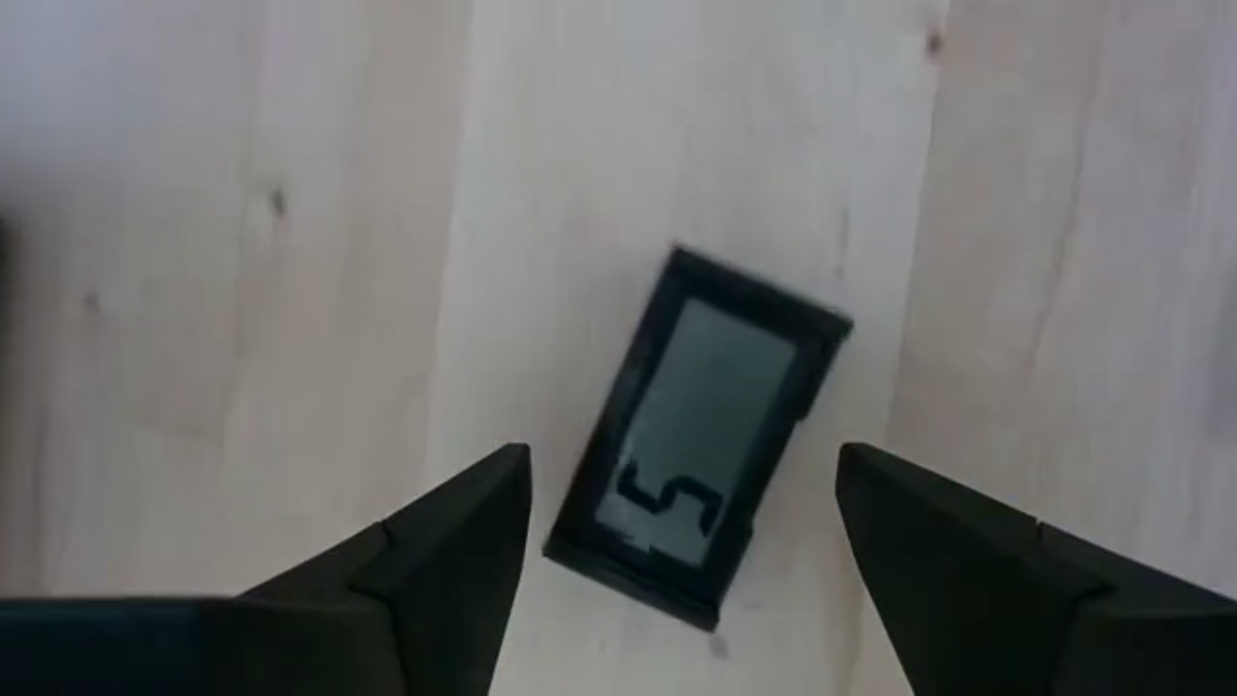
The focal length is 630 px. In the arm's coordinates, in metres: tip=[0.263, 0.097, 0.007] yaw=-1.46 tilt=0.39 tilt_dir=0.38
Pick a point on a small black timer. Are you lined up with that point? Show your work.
Small black timer: pixel (696, 435)
Going straight down, the gripper lands at: (681, 461)
Offset right in the picture ≈ 0.003 m
Offset up in the picture ≈ 0.005 m
Picture right, in the arm's axes = (cos(yaw), sin(yaw)) = (cos(-1.46), sin(-1.46)) = (0.111, -0.994)
Picture up, in the arm's axes = (-sin(yaw), cos(yaw)) = (0.994, 0.111)
Move = offset right × picture right + offset up × picture up = 0.003 × (0.111, -0.994) + 0.005 × (0.994, 0.111) = (0.005, -0.002) m
Goal = tip + move = (0.263, 0.097) + (0.005, -0.002) = (0.268, 0.095) m
Length of the move = √(0.005² + (-0.002)²) = 0.005 m
Lined up (within 0.02 m)? 0.005 < 0.02, so yes
